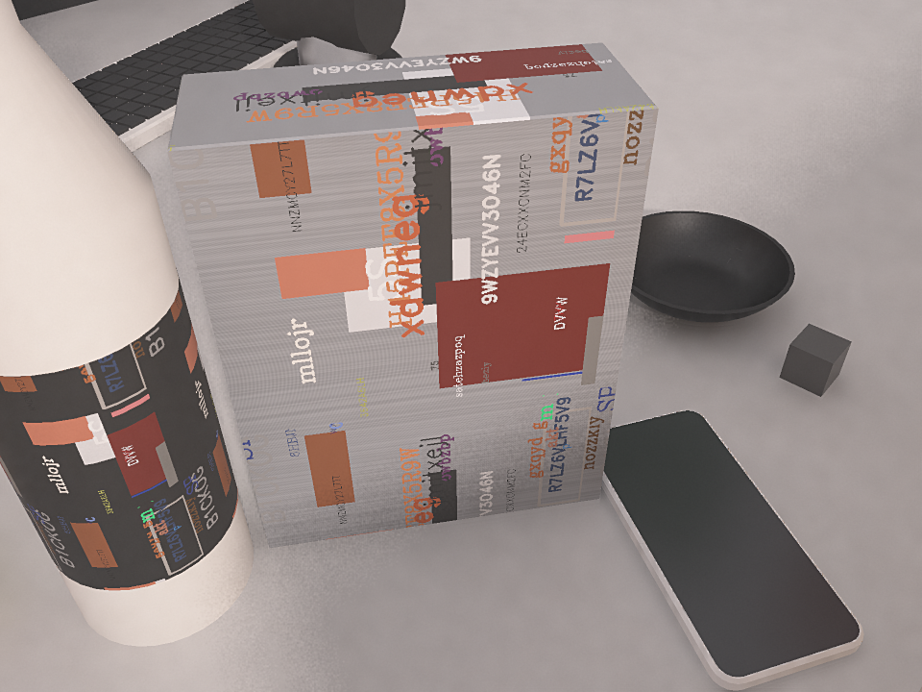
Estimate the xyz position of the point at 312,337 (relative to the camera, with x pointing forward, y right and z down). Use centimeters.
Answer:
(30.7, -5.5, -0.3)

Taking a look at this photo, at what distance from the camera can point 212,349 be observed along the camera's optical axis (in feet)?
1.602

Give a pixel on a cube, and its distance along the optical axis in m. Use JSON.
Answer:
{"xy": [814, 359], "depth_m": 0.444}

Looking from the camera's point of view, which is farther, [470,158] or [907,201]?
[907,201]

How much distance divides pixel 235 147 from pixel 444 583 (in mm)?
207

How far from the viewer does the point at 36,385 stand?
0.250m

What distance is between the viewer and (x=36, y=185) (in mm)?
223

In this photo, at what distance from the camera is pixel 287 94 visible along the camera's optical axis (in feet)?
0.924

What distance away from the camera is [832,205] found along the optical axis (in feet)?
1.990

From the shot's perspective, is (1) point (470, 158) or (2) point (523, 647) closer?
(1) point (470, 158)

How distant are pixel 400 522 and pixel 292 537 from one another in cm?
4.9

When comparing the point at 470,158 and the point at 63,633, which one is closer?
the point at 470,158

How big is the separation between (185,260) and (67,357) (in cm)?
32.5

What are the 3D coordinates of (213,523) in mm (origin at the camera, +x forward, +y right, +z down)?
(327, -97, 70)

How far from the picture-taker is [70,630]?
1.146ft

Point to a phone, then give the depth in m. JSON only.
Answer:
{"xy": [722, 554], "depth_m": 0.366}

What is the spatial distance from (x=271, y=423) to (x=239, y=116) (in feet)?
0.399

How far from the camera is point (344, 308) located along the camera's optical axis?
301 mm

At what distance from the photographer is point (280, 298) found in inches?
11.56
